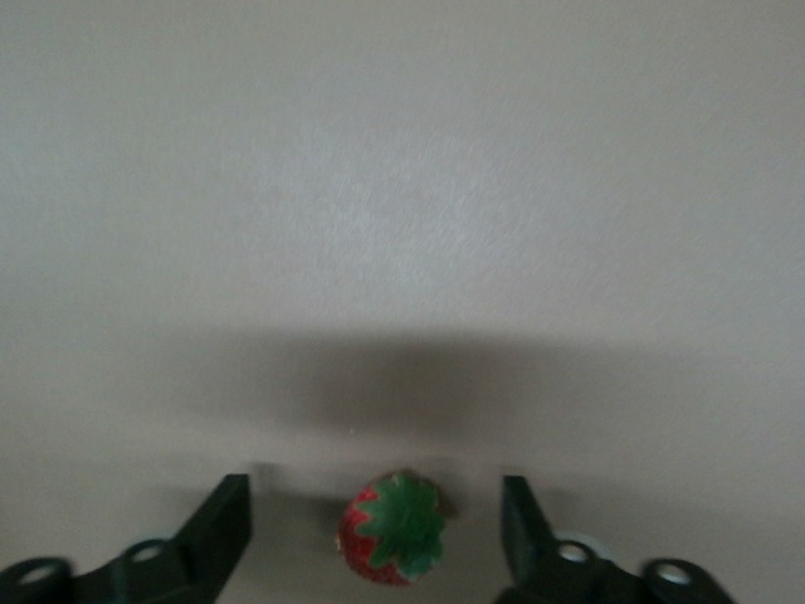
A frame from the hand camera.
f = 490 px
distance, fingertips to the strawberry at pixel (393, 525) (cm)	2.5
